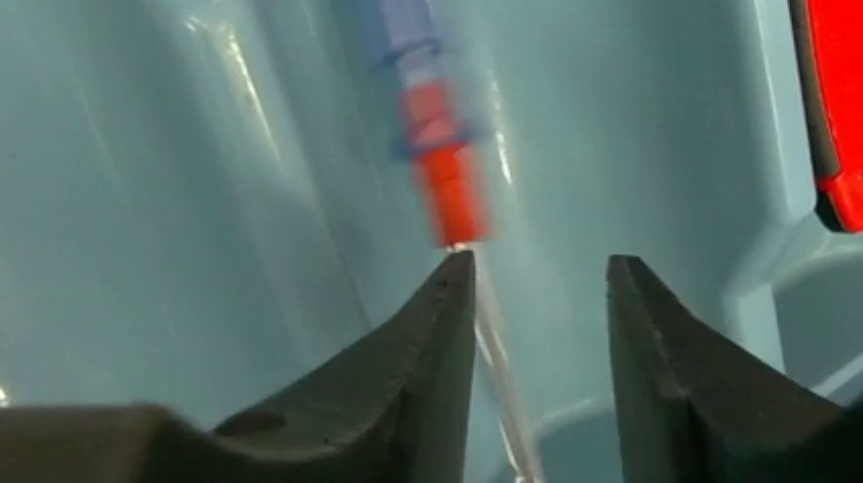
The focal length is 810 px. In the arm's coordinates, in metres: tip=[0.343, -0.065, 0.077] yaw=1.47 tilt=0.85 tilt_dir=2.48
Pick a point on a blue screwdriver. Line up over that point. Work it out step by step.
Blue screwdriver: at (378, 1)
Where the gripper would land: (398, 201)
Gap right in the image ≈ -0.006 m
Gap up in the image ≈ 0.052 m
Image right, in the arm's axes = (cos(yaw), sin(yaw)) = (cos(1.47), sin(1.47)) = (0.101, 0.995)
Image up, in the arm's axes = (-sin(yaw), cos(yaw)) = (-0.995, 0.101)
Move = gap right * image right + gap up * image up = -0.006 * (0.101, 0.995) + 0.052 * (-0.995, 0.101) = (-0.052, -0.001) m
Goal = tip + move = (0.343, -0.065) + (-0.052, -0.001) = (0.291, -0.066) m
Distance to move = sqrt((-0.052)^2 + (-0.001)^2) = 0.052 m
Lined up already (within 0.02 m)? 0.052 >= 0.02, so no
